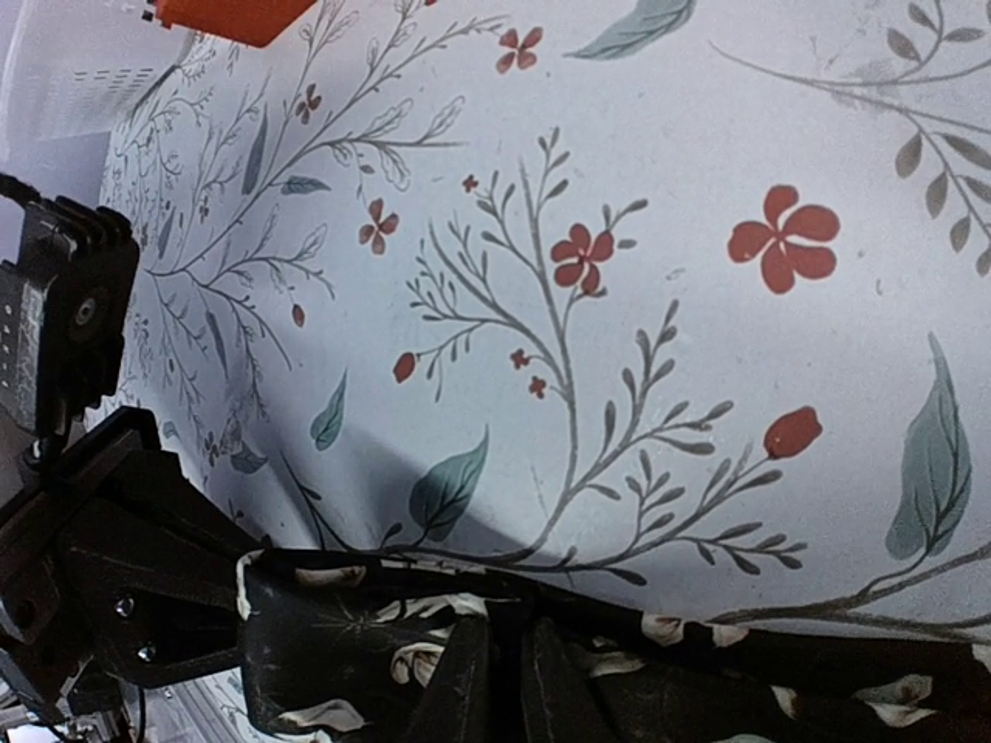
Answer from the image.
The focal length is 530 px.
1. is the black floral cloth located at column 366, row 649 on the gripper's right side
No
